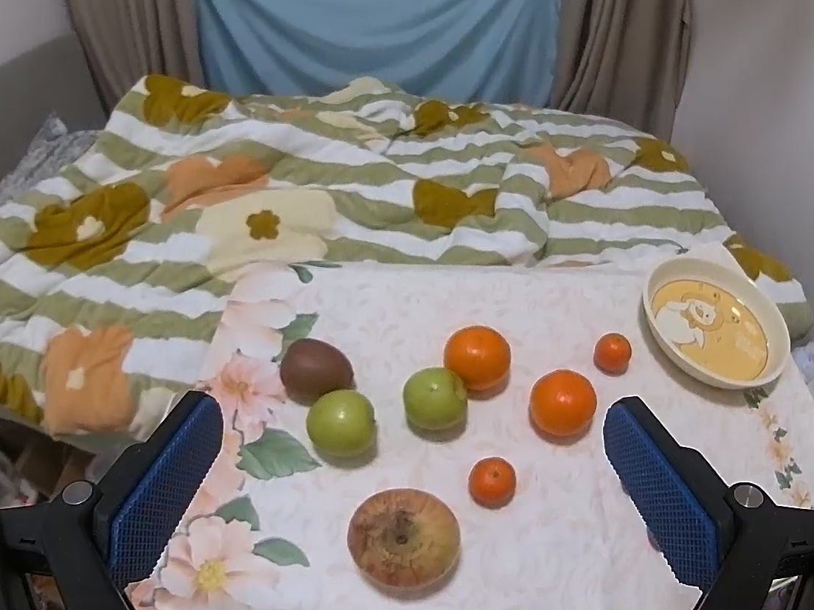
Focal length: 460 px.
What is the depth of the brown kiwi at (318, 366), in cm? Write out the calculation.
Physical size ≈ 5.9 cm
Edges: (281, 381), (345, 356)
Size in the image = √((345 − 281)² + (381 − 356)²) = 69 px
Distance from the camera = focal length × physical size / size in the image = 460 × 5.9 / 69 = 39.3 cm
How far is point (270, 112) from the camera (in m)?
1.08
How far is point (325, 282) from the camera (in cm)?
49.9
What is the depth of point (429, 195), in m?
0.89
